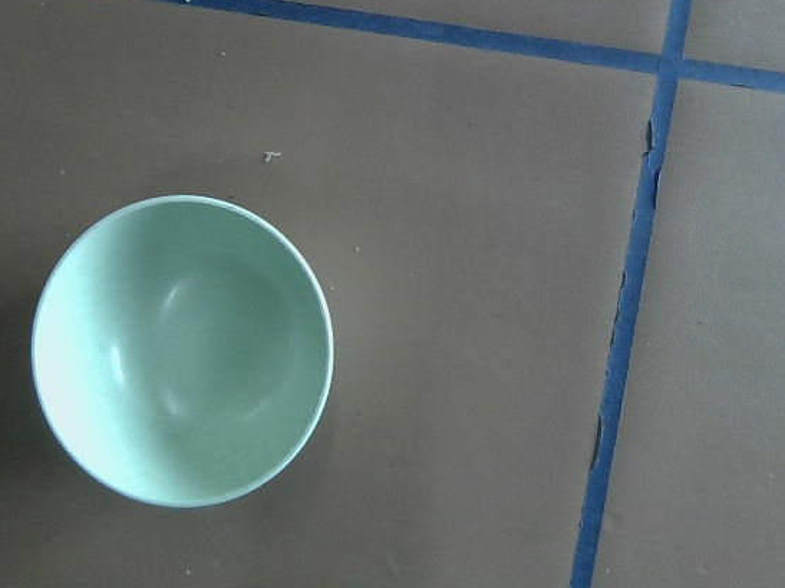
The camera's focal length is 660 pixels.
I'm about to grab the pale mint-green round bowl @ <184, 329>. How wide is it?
~13.4 cm

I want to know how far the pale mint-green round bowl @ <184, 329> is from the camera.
~33.4 cm

